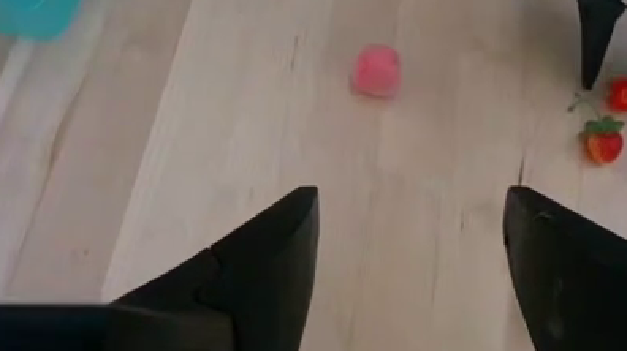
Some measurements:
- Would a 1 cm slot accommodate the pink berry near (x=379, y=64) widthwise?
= no
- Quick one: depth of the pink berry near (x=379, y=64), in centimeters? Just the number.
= 32.4
